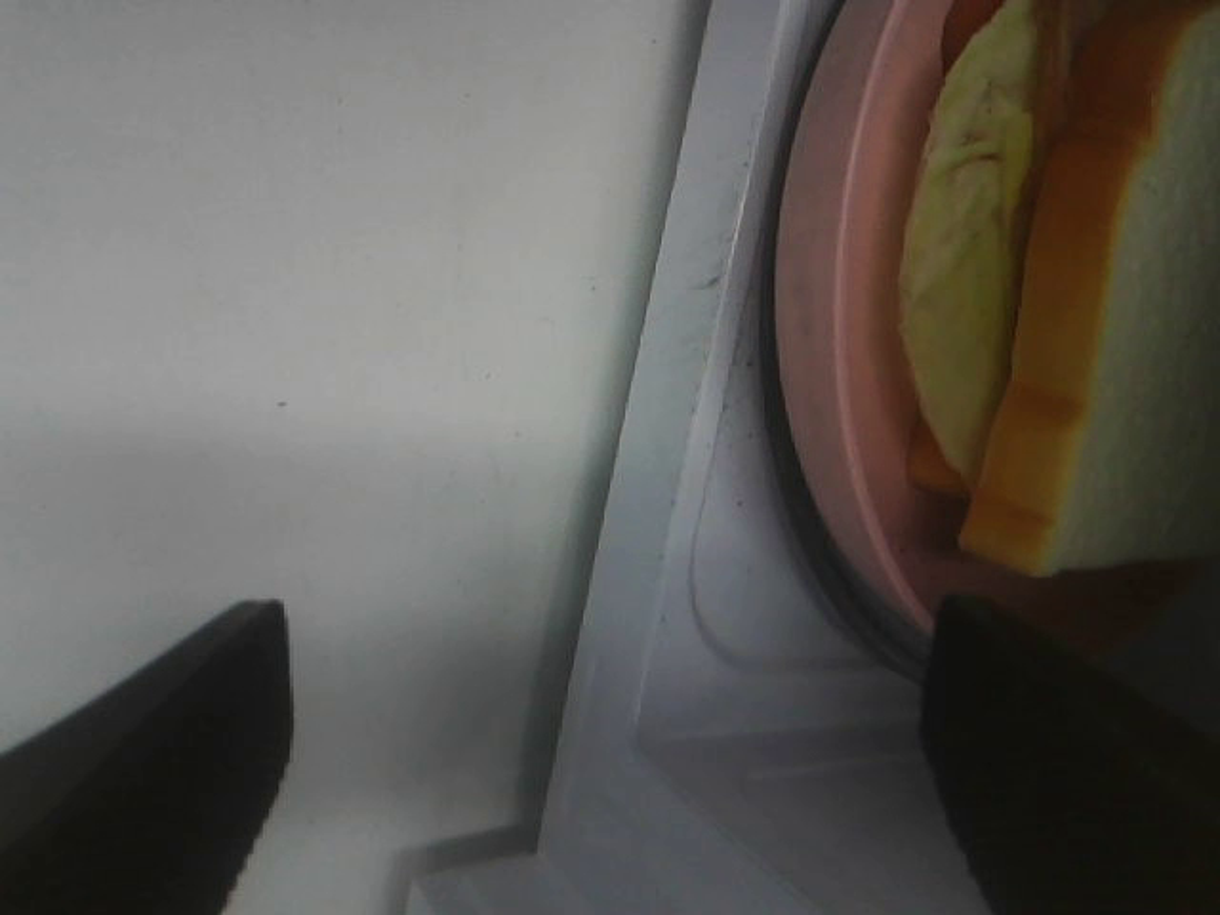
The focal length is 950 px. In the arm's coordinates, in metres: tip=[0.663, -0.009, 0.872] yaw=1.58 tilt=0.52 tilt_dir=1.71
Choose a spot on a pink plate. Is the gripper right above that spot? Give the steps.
Pink plate: pixel (845, 477)
Going straight down, the gripper lands at: (337, 414)
Offset right in the image ≈ 0.077 m
Offset up in the image ≈ -0.001 m
Image right, in the arm's axes = (cos(yaw), sin(yaw)) = (cos(1.58), sin(1.58)) = (-0.009, 1.000)
Image up, in the arm's axes = (-sin(yaw), cos(yaw)) = (-1.000, -0.009)
Move = offset right × image right + offset up × image up = 0.077 × (-0.009, 1.000) + (-0.001) × (-1.000, -0.009) = (0.000, 0.077) m
Goal = tip + move = (0.663, -0.009) + (0.000, 0.077) = (0.663, 0.068) m
Distance to move = √(0.000² + 0.077²) = 0.077 m
Lined up (within 0.02 m)? 0.077 ≥ 0.02, so no
